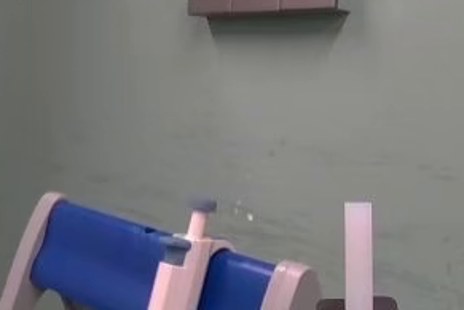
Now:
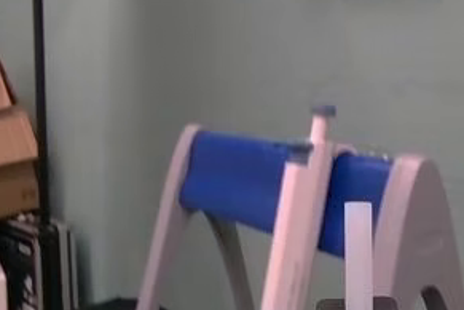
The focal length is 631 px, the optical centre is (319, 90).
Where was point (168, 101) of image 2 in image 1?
[16, 135]
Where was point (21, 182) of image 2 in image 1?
out of view
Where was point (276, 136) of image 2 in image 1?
[136, 185]
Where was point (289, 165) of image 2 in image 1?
[163, 264]
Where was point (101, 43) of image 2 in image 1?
out of view
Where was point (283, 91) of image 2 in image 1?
[147, 139]
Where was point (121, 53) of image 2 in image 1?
out of view
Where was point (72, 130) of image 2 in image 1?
out of view
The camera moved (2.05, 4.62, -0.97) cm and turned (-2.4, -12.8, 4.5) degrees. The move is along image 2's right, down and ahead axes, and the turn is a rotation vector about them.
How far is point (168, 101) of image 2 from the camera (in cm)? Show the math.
Match in image 1: (16, 135)
Lens distortion: small
Corrected for the turn = (16, 135) rotated by (2.4, 12.8, -4.5) degrees = (178, 123)
Parallax in y = 123 - 101 = 22 px
Pixels from centre = 123 - 90 = 33 px
Depth = (focal length · move down - pixels from centre · move ahead) / parallax = (631 · 4.62 - 33 · (-0.97)) / 22 = (2915.22 - (-32.01)) / 22 = 2947.23 / 22 = 134.0 cm
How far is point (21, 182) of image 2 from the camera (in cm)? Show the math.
Match in image 1: out of view, so can't triangulate
Depth ≈ 175.7 cm
